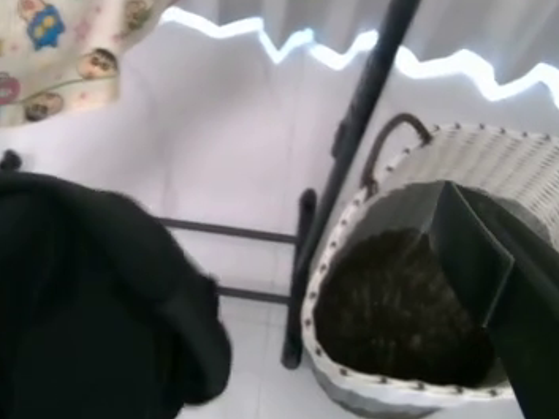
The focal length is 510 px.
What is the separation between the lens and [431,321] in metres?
1.060

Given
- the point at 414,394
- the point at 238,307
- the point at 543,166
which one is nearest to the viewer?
the point at 414,394

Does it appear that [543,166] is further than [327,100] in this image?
No

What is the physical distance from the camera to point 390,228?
0.981m

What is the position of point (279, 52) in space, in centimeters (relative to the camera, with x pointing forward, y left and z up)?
(134.6, 0.5, 41.2)

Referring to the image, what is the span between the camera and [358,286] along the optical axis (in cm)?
105.6

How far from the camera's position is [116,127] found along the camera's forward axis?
47.47 inches

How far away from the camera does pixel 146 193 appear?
3.754 feet

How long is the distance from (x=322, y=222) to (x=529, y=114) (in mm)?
815

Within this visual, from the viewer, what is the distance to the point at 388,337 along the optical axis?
41.07 inches

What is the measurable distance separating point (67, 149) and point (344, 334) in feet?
2.479

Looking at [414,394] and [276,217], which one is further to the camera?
[276,217]

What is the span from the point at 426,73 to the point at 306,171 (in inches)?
17.90

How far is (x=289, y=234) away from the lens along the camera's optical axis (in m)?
1.132

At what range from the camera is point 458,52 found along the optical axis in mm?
1393

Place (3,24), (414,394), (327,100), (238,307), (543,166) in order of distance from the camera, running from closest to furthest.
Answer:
(3,24) < (414,394) < (543,166) < (238,307) < (327,100)

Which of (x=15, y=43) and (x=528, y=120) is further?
(x=528, y=120)

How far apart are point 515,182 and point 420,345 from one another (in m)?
0.372

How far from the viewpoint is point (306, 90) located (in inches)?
51.99

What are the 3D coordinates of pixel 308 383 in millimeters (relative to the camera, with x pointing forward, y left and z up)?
(996, -52, -335)

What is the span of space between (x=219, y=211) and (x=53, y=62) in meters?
0.663

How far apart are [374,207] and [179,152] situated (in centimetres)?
53.7

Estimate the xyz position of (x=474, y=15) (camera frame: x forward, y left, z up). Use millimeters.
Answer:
(1270, -453, 461)
